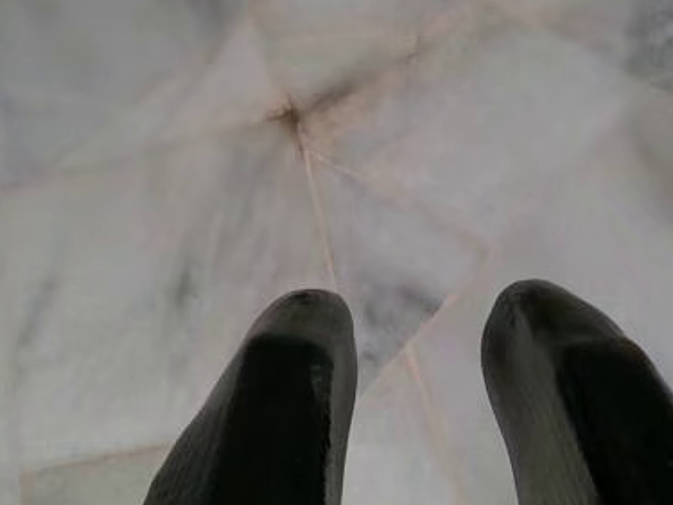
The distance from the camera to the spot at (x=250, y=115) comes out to 32.9 inches.
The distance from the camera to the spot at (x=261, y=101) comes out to 32.9 inches.
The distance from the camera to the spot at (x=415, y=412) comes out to 28.1 inches.
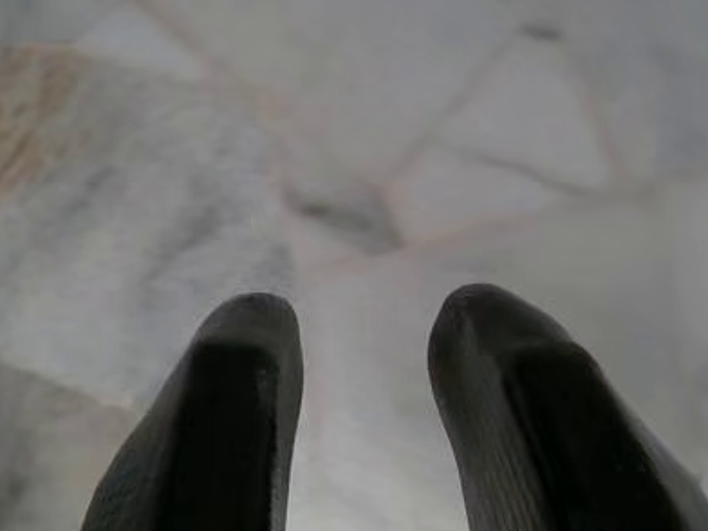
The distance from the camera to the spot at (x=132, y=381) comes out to 27.5 inches.
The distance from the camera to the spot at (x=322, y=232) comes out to 26.9 inches.
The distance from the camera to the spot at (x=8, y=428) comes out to 28.4 inches.
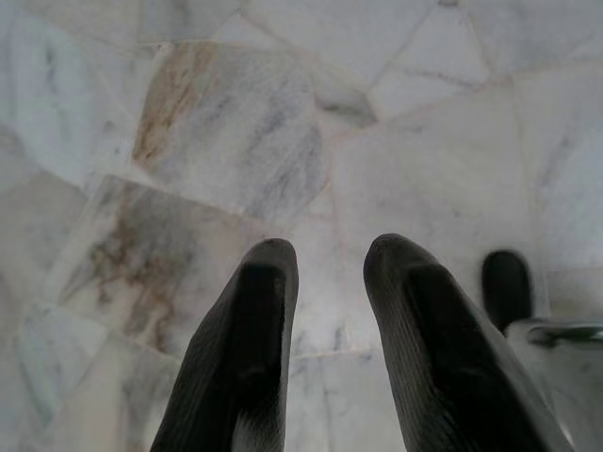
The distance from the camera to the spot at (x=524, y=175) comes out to 24.4 inches.
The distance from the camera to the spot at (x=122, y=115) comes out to 33.2 inches.
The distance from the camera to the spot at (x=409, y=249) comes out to 3.8 inches.
